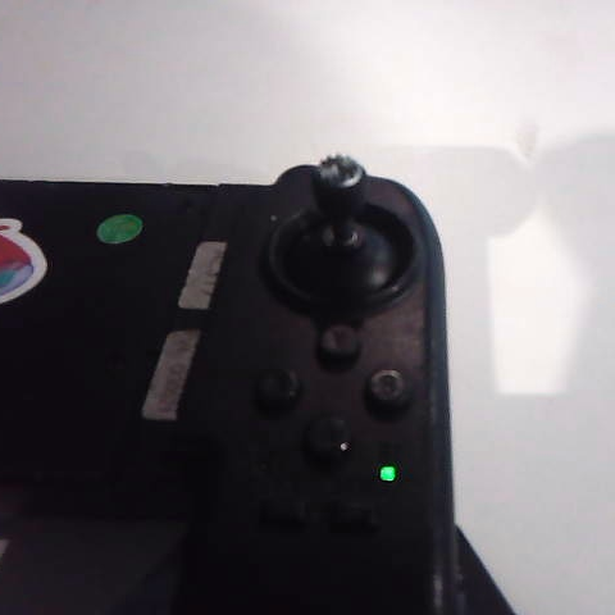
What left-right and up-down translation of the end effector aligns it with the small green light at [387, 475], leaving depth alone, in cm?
Right: 1.0 cm, up: 2.0 cm.
